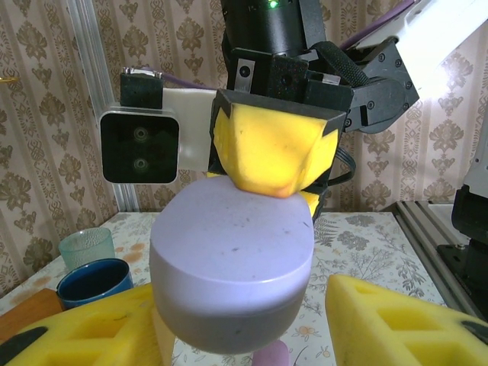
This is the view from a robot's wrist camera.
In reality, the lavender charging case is 3.6 centimeters wide.
